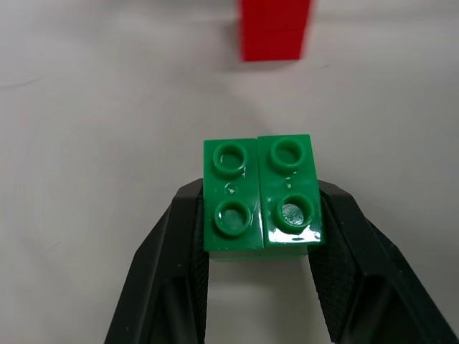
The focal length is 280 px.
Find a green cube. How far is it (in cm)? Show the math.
Pixel: (233, 231)
Edge pixels: (204, 200), (258, 198)
Size in pixels = sqrt((258 - 204)^2 + (200 - 198)^2) = 54 px
True size ≈ 1.5 cm
Depth = focal length * true size / size in pixels = 280 * 1.5 / 54 = 7.8 cm
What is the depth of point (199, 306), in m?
0.07
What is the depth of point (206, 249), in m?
0.07
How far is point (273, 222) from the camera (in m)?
0.07
